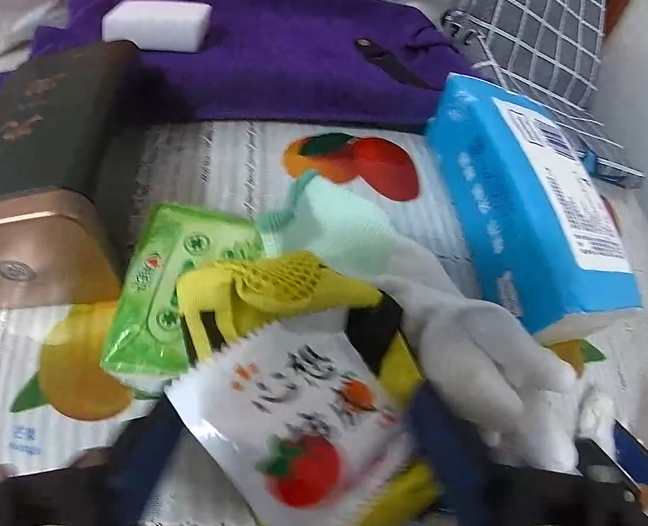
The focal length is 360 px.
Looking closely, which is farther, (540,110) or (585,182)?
(540,110)

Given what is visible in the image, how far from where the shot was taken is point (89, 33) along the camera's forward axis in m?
0.20

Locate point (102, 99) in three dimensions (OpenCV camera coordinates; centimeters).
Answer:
(-8.6, -6.8, 11.2)

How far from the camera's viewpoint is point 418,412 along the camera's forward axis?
0.09 metres

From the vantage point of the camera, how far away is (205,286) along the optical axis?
104mm

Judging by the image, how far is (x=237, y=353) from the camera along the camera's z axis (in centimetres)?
9.5

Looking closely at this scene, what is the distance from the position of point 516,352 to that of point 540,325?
2.4 cm

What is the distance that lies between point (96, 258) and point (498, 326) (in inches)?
5.84

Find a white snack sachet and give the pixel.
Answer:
(300,435)

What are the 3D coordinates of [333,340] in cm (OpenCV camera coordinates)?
(0.3, 2.4, 11.0)

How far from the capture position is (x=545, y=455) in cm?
12.0

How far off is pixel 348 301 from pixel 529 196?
103 millimetres

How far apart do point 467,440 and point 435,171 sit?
183 millimetres

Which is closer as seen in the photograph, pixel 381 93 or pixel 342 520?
pixel 342 520

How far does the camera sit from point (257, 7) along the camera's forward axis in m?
0.29

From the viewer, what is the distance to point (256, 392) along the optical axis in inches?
3.53

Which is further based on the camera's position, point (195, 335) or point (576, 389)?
point (576, 389)

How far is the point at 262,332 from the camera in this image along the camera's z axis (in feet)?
0.33
